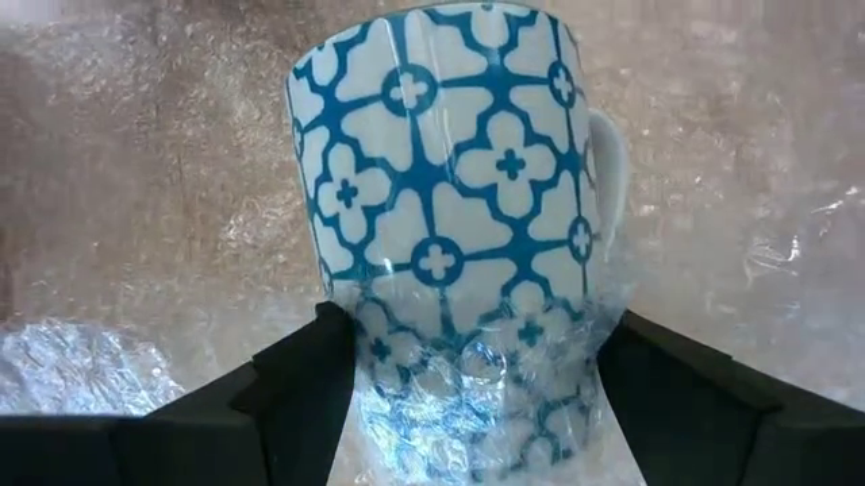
[request] To spot the bubble wrap at (157,247) near the beginning of an edge-to-edge sweep of the photo, should the sweep begin at the left or right edge?
[reply] Left
[request] If each half of the frame held a separate inventory, which half's inventory, left or right, would contain the bubble wrap at (157,247)?
[reply] Left
